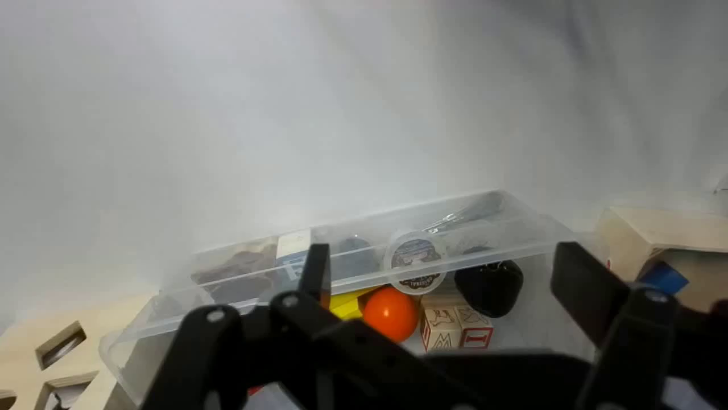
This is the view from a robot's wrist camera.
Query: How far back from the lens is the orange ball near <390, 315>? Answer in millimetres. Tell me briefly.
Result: It's roughly 375 millimetres from the lens.
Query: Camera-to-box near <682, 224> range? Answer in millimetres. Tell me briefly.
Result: 369 millimetres from the camera.
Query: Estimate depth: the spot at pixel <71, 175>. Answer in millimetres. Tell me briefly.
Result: I'd estimate 326 millimetres.
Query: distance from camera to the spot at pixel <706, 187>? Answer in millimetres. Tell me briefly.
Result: Maybe 385 millimetres.
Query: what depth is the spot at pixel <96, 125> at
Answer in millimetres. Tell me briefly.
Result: Roughly 307 millimetres.
